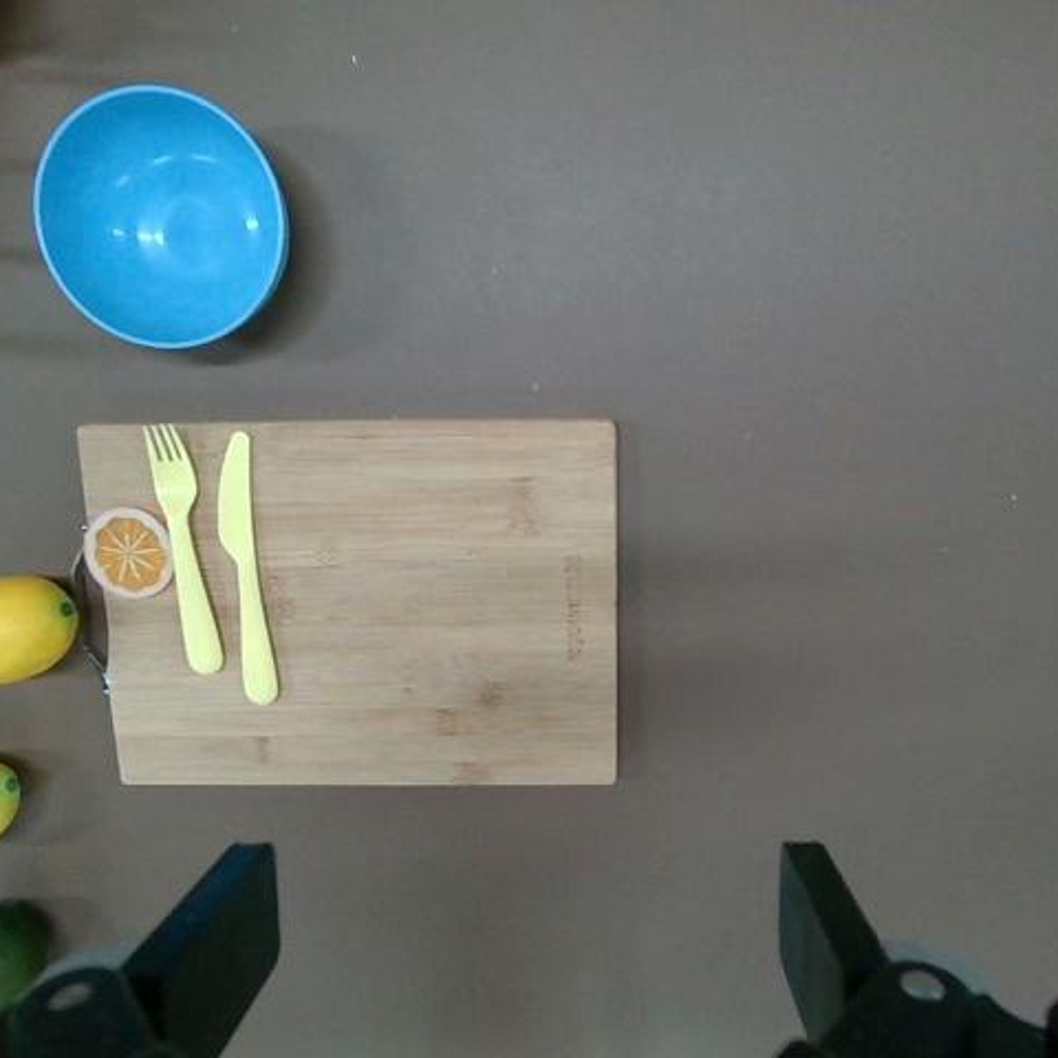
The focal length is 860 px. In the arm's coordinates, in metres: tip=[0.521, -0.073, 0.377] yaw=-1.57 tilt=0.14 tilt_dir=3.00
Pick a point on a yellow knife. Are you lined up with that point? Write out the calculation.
Yellow knife: pixel (250, 563)
Spot straight below the gripper: (579, 505)
Gap right in the image ~ -0.205 m
Gap up in the image ~ -0.032 m
Image right, in the arm's axes = (cos(yaw), sin(yaw)) = (cos(-1.57), sin(-1.57)) = (0.001, -1.000)
Image up, in the arm's axes = (-sin(yaw), cos(yaw)) = (1.000, 0.001)
Move = gap right * image right + gap up * image up = -0.205 * (0.001, -1.000) + (-0.032) * (1.000, 0.001) = (-0.032, 0.205) m
New position = tip + move = (0.521, -0.073) + (-0.032, 0.205) = (0.489, 0.132) m
Distance to move = sqrt((-0.032)**2 + 0.205**2) = 0.207 m
Lined up (within 0.02 m)? 0.207 >= 0.02, so no
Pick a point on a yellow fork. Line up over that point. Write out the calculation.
Yellow fork: pixel (184, 541)
Spot straight below the gripper: (579, 505)
Gap right in the image ~ -0.244 m
Gap up in the image ~ -0.017 m
Image right, in the arm's axes = (cos(yaw), sin(yaw)) = (cos(-1.57), sin(-1.57)) = (0.001, -1.000)
Image up, in the arm's axes = (-sin(yaw), cos(yaw)) = (1.000, 0.001)
Move = gap right * image right + gap up * image up = -0.244 * (0.001, -1.000) + (-0.017) * (1.000, 0.001) = (-0.017, 0.244) m
New position = tip + move = (0.521, -0.073) + (-0.017, 0.244) = (0.504, 0.171) m
Distance to move = sqrt((-0.017)**2 + 0.244**2) = 0.245 m
Lined up before moving (within 0.02 m)? 0.245 >= 0.02, so no
